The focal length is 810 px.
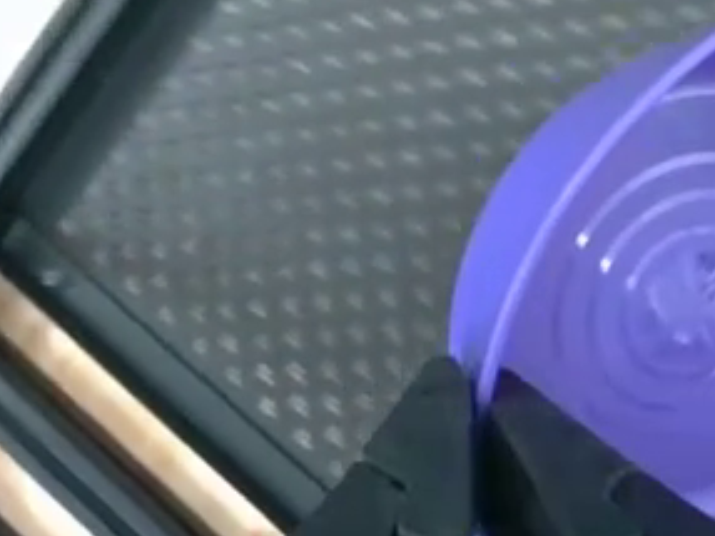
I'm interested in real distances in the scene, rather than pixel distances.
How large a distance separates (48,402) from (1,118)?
98 mm

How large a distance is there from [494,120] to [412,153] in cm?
2.8

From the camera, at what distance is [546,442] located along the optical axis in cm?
8.0

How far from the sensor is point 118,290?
0.942 ft

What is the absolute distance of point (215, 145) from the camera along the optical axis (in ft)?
0.902

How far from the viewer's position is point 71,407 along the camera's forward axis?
29.1 centimetres

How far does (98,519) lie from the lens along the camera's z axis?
0.905ft

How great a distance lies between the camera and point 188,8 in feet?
0.897

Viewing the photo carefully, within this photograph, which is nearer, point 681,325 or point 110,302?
point 681,325

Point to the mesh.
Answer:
(427, 78)

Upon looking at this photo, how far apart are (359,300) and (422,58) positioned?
8.1 centimetres

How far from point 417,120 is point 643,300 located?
13.5cm

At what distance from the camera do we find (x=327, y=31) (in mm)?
263

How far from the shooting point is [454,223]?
0.257m

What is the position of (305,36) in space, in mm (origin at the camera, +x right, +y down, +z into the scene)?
(-17, -76, 265)

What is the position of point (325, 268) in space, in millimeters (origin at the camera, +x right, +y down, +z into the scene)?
(-10, 0, 269)

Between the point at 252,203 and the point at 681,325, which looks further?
the point at 252,203
